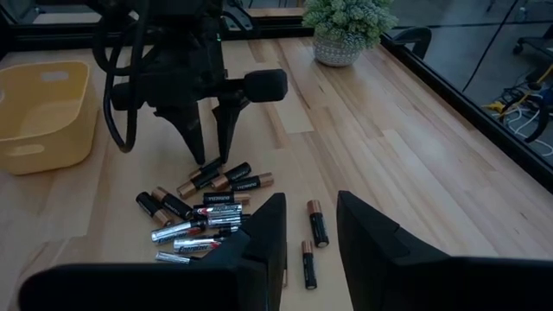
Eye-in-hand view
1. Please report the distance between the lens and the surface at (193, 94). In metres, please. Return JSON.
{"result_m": 0.240}
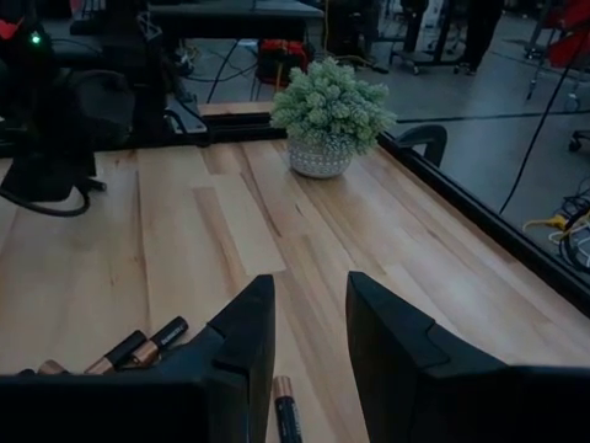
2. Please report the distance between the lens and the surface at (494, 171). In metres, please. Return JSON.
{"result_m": 2.573}
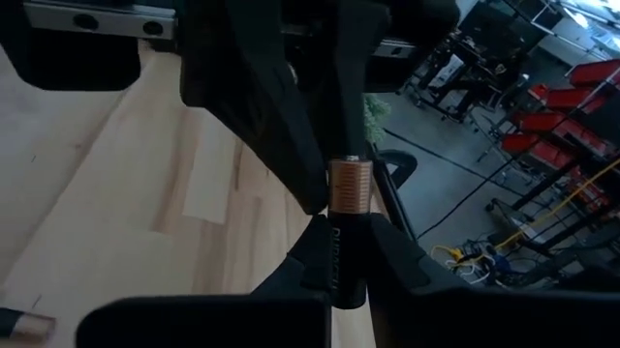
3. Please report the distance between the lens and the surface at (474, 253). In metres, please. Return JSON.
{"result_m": 2.152}
